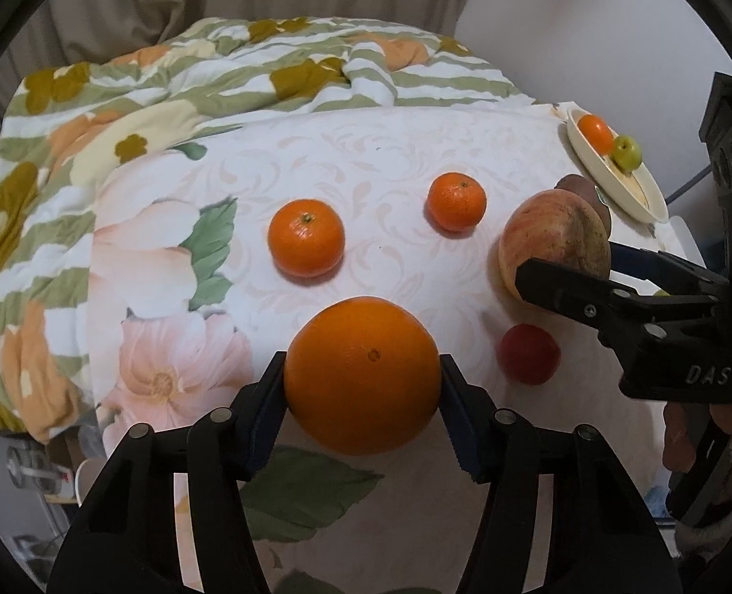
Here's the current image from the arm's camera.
Operator: Estimate depth: the small red fruit @ column 528, row 353. No need to be exact.
Robot: approx. 13 cm
Operator: Between the floral cloth @ column 367, row 148 and the large orange @ column 364, row 374, how far is it? No need to be exact.
Robot: approx. 17 cm
Operator: Where along the depth axis is the large orange @ column 364, row 374, counting from the camera? No need to be exact.
Robot: approx. 8 cm
Operator: Tell me the distance between the camera and the floral cloth @ column 367, row 148. No need to be exact.
Robot: approx. 19 cm
Operator: If you stretched a string from the small red fruit @ column 528, row 353 straight to the spot at column 346, row 434, how long would it be? No need to be exact.
Robot: approx. 10 cm
Operator: camera to the spot at column 346, row 434 distance pls
No need to be exact.
Robot: approx. 9 cm
Operator: Would you say the spot at column 324, row 218 lies more than 20 cm from where the camera is? (Y/N)
Robot: N
